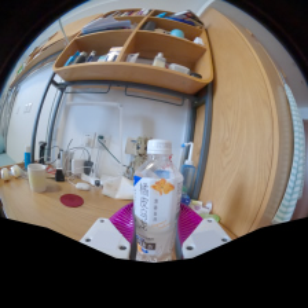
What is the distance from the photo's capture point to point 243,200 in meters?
0.238

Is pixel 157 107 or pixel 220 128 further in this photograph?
pixel 157 107

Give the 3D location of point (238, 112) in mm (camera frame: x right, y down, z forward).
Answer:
(273, -134, 302)

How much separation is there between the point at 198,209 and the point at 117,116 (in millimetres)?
590

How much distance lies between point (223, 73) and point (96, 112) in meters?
0.672

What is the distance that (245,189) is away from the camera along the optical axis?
245mm

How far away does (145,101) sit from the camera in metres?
0.630

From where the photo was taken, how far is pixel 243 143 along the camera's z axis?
27.8cm

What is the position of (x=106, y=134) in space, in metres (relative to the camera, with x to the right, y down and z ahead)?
(-0.261, -0.104, 0.609)

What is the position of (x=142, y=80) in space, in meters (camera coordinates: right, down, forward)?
(-0.057, -0.332, 0.473)

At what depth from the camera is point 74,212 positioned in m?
0.242

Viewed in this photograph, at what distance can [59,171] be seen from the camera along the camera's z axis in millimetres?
388

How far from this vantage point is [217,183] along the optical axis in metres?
0.376

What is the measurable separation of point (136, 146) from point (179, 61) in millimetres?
600

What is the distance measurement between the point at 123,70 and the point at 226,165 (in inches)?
21.07

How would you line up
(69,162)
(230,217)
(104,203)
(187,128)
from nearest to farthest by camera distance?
(230,217) → (104,203) → (69,162) → (187,128)

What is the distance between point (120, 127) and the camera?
0.559m

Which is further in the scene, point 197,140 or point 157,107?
point 157,107

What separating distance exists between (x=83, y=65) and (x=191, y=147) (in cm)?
60.4

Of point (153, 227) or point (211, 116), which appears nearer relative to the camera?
point (153, 227)

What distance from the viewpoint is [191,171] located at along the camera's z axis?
553 millimetres

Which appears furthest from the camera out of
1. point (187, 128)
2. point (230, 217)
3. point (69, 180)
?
point (187, 128)

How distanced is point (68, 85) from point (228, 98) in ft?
2.585
